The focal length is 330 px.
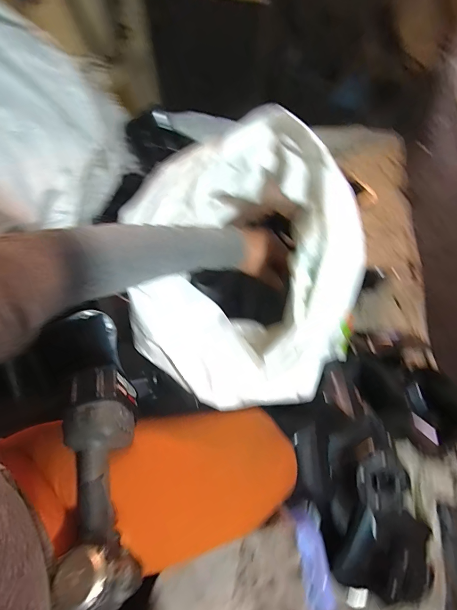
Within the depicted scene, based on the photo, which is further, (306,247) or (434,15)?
(434,15)

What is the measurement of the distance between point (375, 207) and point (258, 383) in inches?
35.26

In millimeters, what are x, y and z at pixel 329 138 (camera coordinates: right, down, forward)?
(360, -594, 1179)

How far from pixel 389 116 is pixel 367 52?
0.29 metres

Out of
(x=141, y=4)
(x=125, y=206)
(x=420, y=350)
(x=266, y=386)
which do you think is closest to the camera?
(x=266, y=386)

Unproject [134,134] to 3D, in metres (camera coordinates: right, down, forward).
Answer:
(-0.321, -0.582, 1.130)

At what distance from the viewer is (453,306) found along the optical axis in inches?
38.15

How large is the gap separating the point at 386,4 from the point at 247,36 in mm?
659

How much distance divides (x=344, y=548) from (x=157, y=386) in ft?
1.50

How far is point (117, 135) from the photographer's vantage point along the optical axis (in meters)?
1.07

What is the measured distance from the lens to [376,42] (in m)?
1.41

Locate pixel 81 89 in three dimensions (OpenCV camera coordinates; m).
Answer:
(-0.365, -0.535, 0.821)

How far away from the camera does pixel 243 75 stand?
1358 mm

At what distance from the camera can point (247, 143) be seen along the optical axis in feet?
1.52

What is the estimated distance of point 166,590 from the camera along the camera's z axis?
462mm

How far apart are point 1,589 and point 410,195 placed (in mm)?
1291

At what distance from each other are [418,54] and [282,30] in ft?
2.25

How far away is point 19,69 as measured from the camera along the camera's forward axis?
74.7 cm

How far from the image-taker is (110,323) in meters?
0.58

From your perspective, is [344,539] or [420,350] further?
[420,350]

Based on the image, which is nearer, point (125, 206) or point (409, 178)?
point (125, 206)

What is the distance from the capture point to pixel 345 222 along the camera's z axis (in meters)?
0.42

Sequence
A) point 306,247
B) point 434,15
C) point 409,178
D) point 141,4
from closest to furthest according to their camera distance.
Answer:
point 306,247
point 141,4
point 409,178
point 434,15
